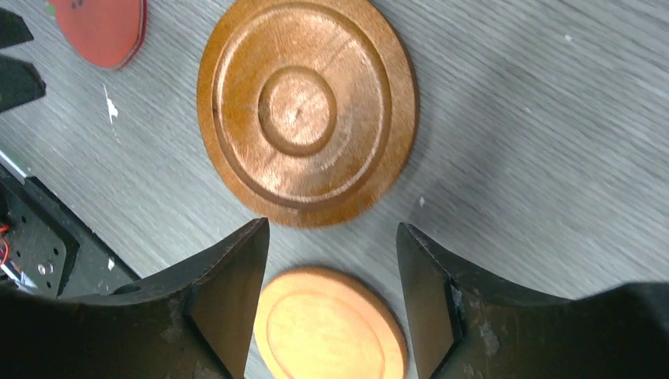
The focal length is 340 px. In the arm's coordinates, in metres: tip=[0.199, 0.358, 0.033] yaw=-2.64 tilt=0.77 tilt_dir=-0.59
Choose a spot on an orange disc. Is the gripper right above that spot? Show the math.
Orange disc: pixel (308, 112)
Spot straight below the gripper: (337, 224)
Offset right in the picture: about -0.016 m
Offset up in the picture: about 0.050 m
Picture right, in the arm's axes = (cos(yaw), sin(yaw)) = (cos(-2.64), sin(-2.64)) = (-0.877, -0.481)
Picture up, in the arm's axes = (-sin(yaw), cos(yaw)) = (0.481, -0.877)
Move = offset right * picture right + offset up * picture up = -0.016 * (-0.877, -0.481) + 0.050 * (0.481, -0.877) = (0.038, -0.036) m
Goal = tip + move = (0.199, 0.358) + (0.038, -0.036) = (0.237, 0.322) m
Length of the move = sqrt(0.038^2 + (-0.036)^2) = 0.052 m
Lined up (within 0.02 m)? 0.052 >= 0.02, so no
